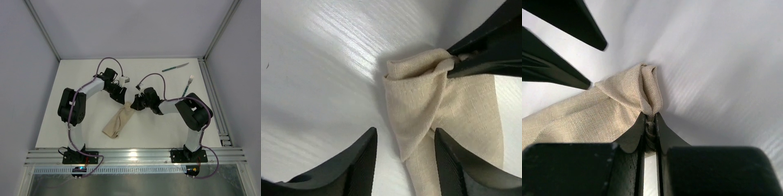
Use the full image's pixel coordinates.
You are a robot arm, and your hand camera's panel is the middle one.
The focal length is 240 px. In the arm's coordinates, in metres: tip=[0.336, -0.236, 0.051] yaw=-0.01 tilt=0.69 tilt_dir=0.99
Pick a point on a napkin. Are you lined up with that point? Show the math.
Napkin: pixel (422, 98)
Going straight down, the gripper lands at: (388, 118)
Error right in the picture ~ 0.023 m
Error up in the picture ~ 0.015 m
Picture right, in the arm's axes = (cos(yaw), sin(yaw)) = (cos(-0.01), sin(-0.01)) = (1.000, -0.010)
Picture up, in the arm's axes = (-sin(yaw), cos(yaw)) = (0.010, 1.000)
Move = error right * picture right + error up * picture up = 0.023 * (1.000, -0.010) + 0.015 * (0.010, 1.000) = (0.023, 0.015) m
Target = tip + move = (0.336, -0.236) + (0.023, 0.015) = (0.359, -0.221) m
Length of the move = sqrt(0.023**2 + 0.015**2) = 0.027 m
Lined up (within 0.02 m)? 0.027 >= 0.02, so no
